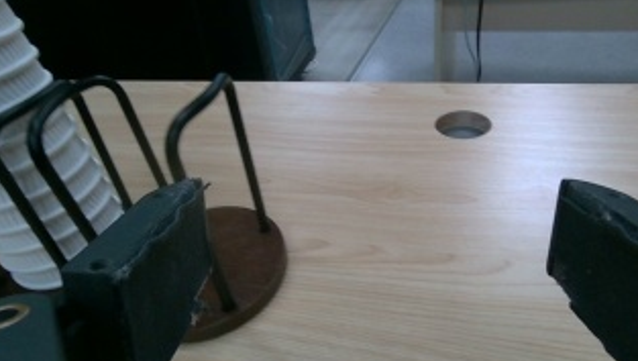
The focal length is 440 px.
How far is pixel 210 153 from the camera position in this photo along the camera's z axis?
1.380 feet

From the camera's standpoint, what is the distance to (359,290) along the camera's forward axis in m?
0.27

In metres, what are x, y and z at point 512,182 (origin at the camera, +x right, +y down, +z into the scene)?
(0.145, 0.001, 0.322)

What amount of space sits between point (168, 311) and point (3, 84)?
0.697 ft

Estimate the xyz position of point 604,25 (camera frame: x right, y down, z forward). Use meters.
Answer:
(0.871, -0.473, 1.294)

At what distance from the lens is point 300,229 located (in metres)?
0.32

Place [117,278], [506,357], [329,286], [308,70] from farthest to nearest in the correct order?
1. [308,70]
2. [329,286]
3. [506,357]
4. [117,278]

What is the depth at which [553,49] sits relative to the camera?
2026mm

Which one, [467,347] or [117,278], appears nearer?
[117,278]

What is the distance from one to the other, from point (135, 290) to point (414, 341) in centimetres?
19.5

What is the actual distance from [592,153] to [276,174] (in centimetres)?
25.4

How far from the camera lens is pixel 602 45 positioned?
6.538ft

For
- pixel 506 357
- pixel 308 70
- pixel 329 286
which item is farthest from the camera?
pixel 308 70

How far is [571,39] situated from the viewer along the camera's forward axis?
209.4cm

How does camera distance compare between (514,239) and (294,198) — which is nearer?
(514,239)

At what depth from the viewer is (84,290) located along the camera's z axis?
64 mm

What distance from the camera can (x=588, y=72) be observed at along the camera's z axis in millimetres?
1811

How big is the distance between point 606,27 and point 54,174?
60.84 inches

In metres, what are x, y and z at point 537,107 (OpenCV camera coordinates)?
(0.204, -0.069, 0.401)

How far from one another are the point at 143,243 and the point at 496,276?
23.3 centimetres

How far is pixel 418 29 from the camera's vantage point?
247.4 cm

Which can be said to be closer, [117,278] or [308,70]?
[117,278]

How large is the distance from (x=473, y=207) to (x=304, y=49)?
1873mm
